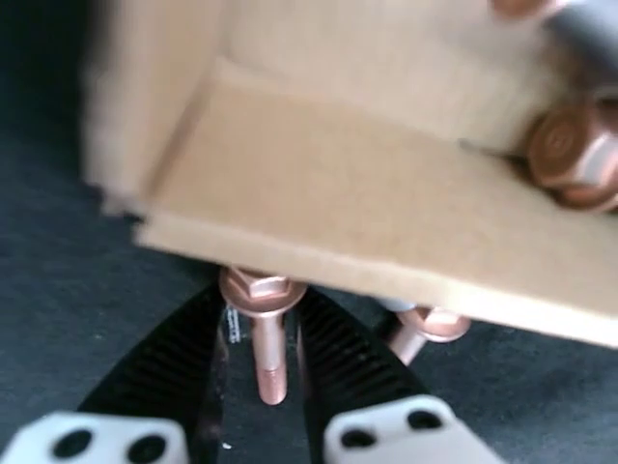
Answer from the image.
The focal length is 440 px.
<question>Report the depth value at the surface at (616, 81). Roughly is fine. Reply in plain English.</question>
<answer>Around 8cm.</answer>
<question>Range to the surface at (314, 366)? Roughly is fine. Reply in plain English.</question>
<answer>Approximately 10cm.</answer>
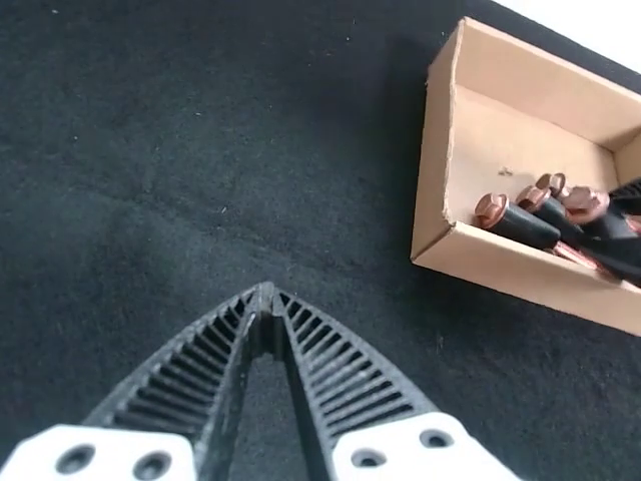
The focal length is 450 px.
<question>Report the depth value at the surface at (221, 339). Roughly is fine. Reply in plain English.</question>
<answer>Around 11cm.</answer>
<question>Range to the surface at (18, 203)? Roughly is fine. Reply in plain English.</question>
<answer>Approximately 19cm.</answer>
